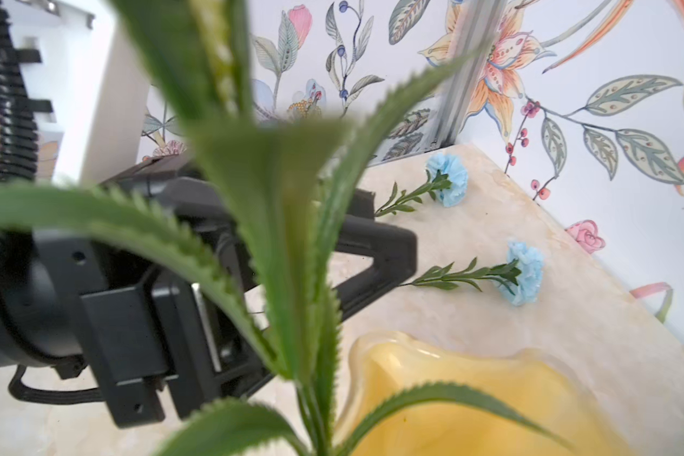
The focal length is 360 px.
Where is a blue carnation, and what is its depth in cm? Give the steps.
Pixel: (444, 164)
Opposite edges: (437, 153), (460, 200)
Size in the image = sqrt((460 - 437)^2 + (200 - 153)^2) = 52 px
Actual size ≈ 6.8 cm
Depth = focal length * actual size / size in the image = 360 * 6.8 / 52 = 47.1 cm
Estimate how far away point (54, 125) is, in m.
0.117
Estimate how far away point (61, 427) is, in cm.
32.9
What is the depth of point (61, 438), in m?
0.324
